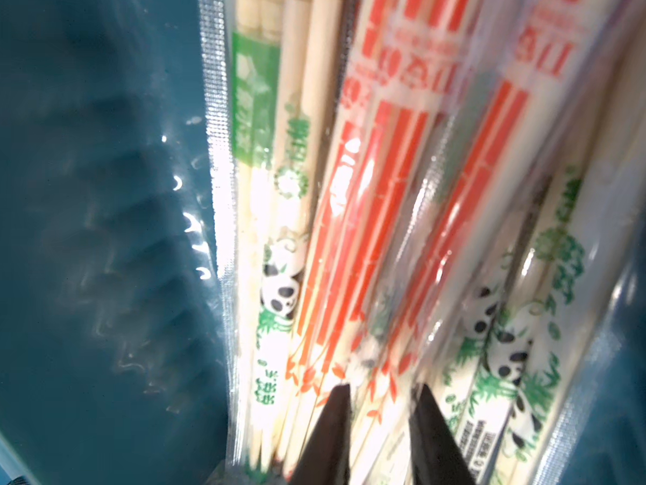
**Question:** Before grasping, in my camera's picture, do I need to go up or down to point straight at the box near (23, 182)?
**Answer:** up

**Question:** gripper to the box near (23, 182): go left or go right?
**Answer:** left

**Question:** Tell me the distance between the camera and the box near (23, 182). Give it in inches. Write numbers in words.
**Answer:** three inches

